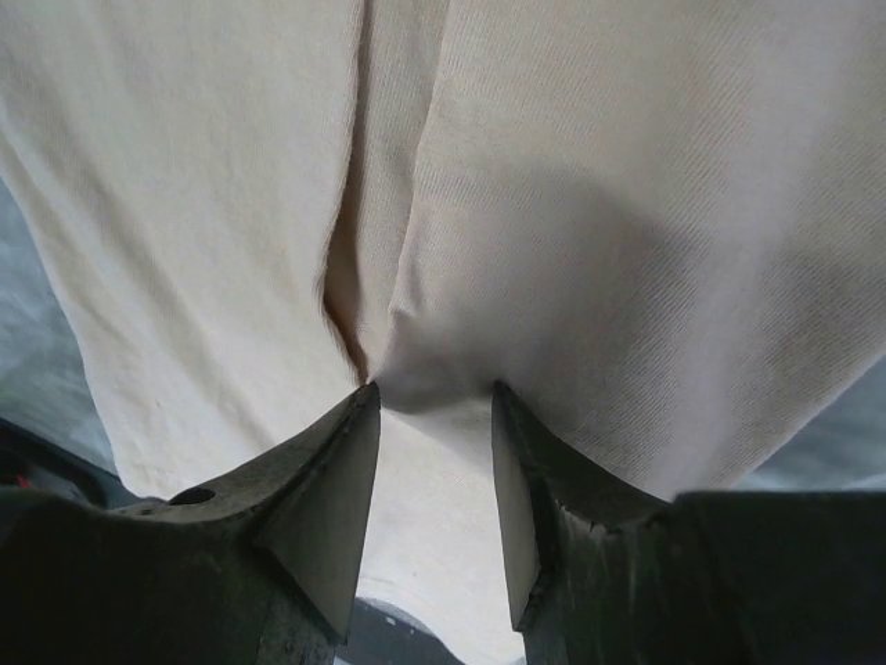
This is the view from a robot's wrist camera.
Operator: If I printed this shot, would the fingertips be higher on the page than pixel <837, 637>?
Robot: yes
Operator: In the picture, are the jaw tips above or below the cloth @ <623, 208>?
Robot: below
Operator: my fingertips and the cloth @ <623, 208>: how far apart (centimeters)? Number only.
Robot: 7.5
